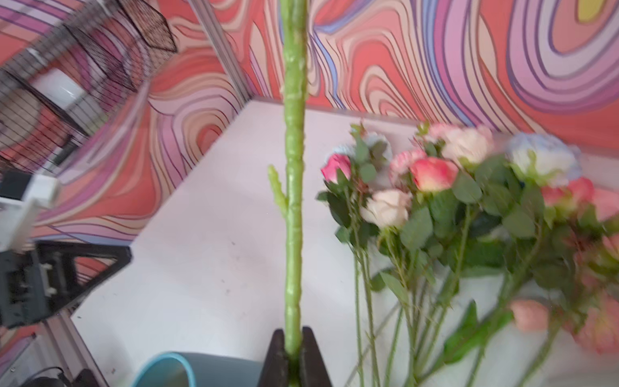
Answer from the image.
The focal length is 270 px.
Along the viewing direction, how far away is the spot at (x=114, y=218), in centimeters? 66.7 cm
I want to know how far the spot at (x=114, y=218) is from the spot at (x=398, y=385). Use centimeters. 71.3 cm
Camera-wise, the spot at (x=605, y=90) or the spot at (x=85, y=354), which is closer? The spot at (x=605, y=90)
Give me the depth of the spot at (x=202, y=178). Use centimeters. 71.9 cm
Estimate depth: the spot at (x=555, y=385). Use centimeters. 33.1 cm
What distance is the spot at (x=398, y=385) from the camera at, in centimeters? 36.7 cm
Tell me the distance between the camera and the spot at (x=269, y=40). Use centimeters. 69.6 cm
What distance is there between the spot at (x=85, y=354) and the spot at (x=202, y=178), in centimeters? 42.7 cm
